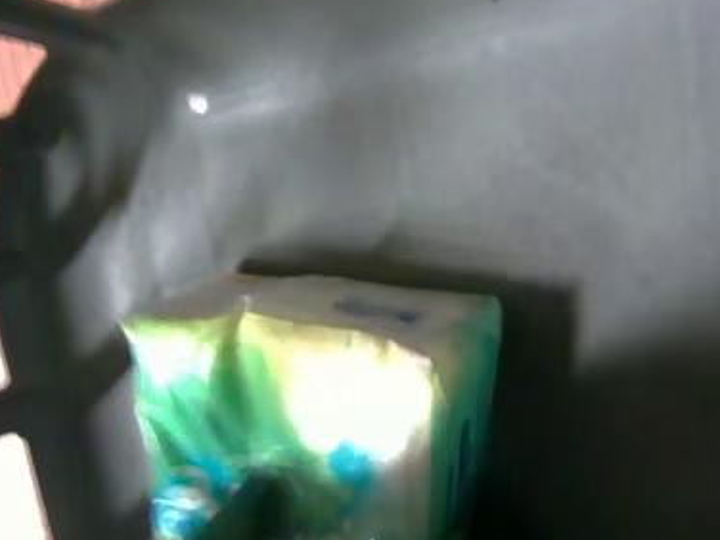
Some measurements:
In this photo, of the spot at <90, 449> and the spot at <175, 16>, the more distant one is the spot at <90, 449>.
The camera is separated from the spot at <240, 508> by 8.1 cm.
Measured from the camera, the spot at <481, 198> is 8.7 cm away.
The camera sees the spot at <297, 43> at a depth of 9.4 cm.
